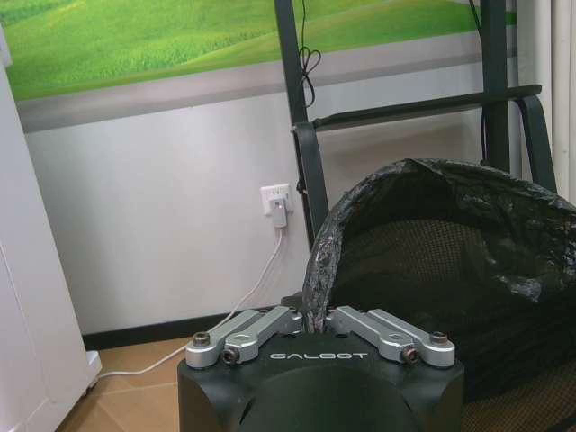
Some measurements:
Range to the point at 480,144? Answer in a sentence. In camera coordinates, the point at 480,144 has a depth of 103.8 cm.
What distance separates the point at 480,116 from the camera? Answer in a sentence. The distance between the lens and the point at 480,116 is 102.2 cm.
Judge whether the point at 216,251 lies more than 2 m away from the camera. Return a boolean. False
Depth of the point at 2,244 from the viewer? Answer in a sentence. Seen from the camera, the point at 2,244 lies at a depth of 64.5 cm.
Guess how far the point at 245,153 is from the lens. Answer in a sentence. The distance between the lens and the point at 245,153 is 102.1 cm.
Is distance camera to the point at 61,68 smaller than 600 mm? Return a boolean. False
